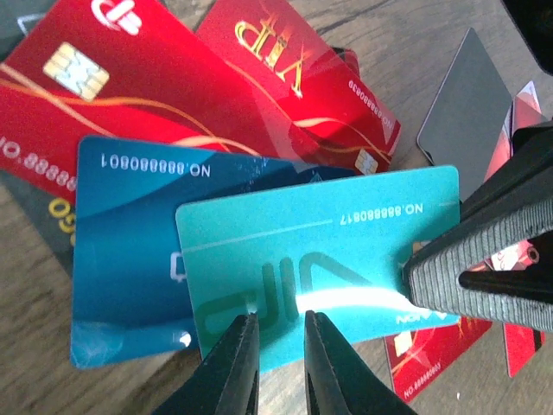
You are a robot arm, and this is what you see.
the spot at [457, 381] z-depth (cm):
16.6
nearer the camera, the spot at [303, 39] or the spot at [142, 125]:
spot at [142, 125]
3D dist the spot at [142, 125] to the spot at [64, 56] (cm):
2.2
the spot at [280, 153] farther than the spot at [64, 56] by (cm):
3.2
the spot at [369, 54] distance from lens (cm):
13.5
the spot at [217, 233] z distance from camera (cm):
9.3
Euclidean distance the spot at [457, 381] to the spot at [217, 233] (cm):
15.0
